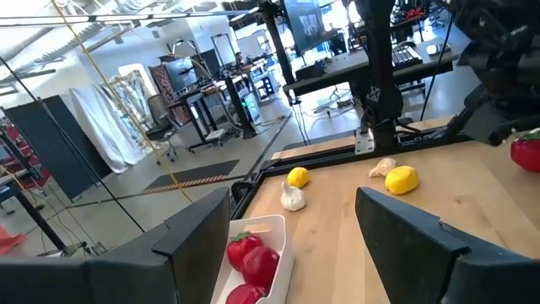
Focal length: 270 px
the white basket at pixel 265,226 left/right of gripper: left
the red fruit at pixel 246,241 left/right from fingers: 5.7 cm left
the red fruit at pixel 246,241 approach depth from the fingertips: 31.0 cm
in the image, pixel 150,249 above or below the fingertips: below
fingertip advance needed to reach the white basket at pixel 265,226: 33.8 cm
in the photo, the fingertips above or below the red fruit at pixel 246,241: above
